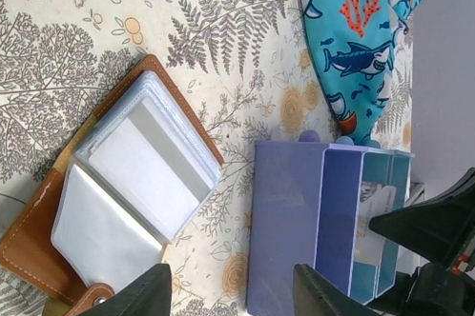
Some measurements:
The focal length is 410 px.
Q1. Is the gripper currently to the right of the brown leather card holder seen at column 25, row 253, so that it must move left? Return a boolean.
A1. True

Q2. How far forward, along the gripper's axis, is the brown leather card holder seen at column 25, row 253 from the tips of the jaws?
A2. 3.6 cm

